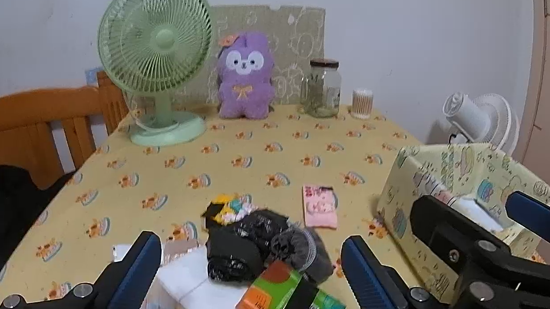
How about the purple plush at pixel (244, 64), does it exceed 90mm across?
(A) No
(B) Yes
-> B
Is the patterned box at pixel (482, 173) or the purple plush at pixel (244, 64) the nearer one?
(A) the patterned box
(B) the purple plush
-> A
